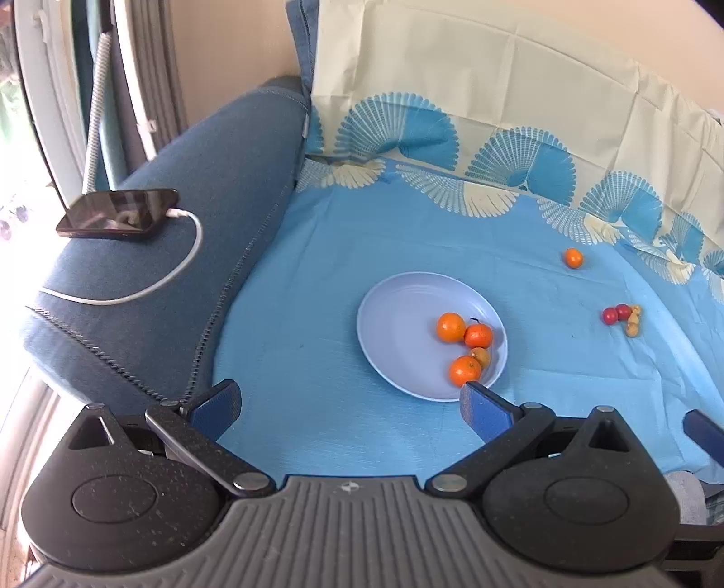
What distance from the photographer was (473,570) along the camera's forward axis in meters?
0.037

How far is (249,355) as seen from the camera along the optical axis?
37.2cm

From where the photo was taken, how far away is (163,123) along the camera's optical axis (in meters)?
0.750

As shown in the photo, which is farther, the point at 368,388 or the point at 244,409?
the point at 368,388

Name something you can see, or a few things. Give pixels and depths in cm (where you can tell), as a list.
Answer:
- pale blue plate (398, 317): 43.6 cm
- white cable (136, 295)
- lone orange (573, 258): 52.2 cm
- phone (119, 212): 28.7 cm
- small brown fruit (480, 356): 38.5 cm

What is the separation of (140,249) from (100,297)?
6.6 centimetres

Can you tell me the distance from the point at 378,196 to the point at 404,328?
303 mm

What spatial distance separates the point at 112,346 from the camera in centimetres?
23.2

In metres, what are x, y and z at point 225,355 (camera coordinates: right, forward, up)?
(-0.143, 0.355, -0.059)

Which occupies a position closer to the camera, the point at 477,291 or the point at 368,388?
the point at 368,388

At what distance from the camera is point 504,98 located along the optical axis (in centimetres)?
53.6

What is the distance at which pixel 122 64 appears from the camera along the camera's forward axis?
1.519 ft

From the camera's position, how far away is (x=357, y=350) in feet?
1.322

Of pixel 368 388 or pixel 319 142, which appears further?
pixel 319 142

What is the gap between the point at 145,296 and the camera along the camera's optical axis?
10.51 inches

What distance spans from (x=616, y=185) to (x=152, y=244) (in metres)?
0.899

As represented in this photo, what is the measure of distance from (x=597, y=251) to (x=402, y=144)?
0.471 meters

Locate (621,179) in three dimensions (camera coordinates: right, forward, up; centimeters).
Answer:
(63.1, 56.5, 29.2)
